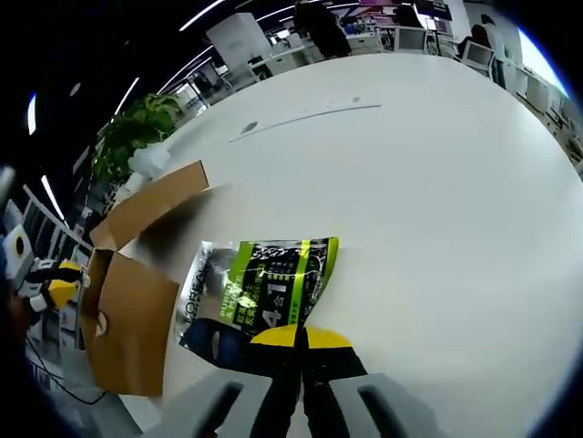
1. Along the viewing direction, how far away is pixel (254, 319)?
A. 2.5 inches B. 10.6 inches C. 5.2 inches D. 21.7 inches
C.
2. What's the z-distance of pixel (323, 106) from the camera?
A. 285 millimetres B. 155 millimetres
A.
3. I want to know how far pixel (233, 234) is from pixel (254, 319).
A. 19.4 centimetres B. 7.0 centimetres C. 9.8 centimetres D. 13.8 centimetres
C.
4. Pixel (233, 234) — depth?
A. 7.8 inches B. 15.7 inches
A.
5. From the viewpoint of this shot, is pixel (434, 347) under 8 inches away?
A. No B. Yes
B.
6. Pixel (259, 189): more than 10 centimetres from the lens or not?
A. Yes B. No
A.
